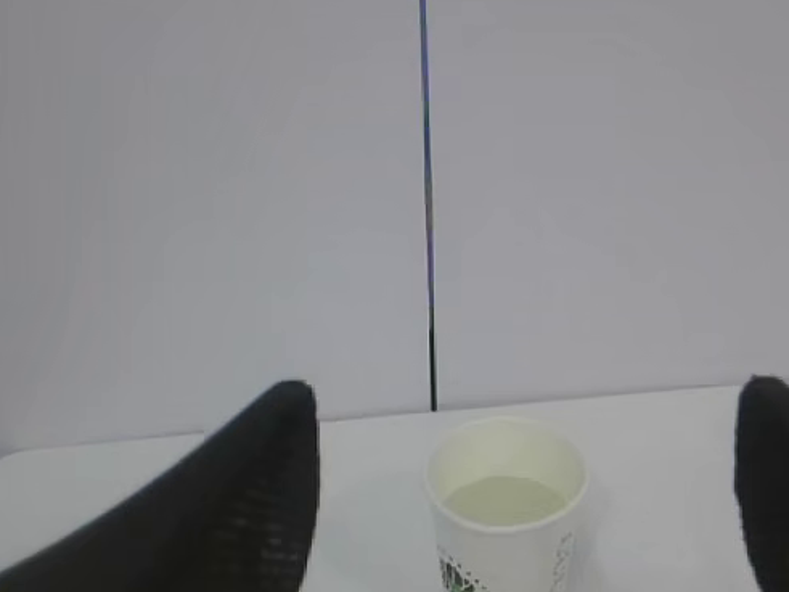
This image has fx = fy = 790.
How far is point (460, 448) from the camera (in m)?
0.431
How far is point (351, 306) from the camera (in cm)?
59.8
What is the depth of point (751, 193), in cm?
62.2
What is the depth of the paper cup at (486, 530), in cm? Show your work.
Actual size: about 6.7 cm
Endpoints: (436, 530), (574, 530)
Size in the image = 574 - 436 = 138 px
Distance = focal length * actual size / size in the image = 790 * 6.7 / 138 = 38.4 cm
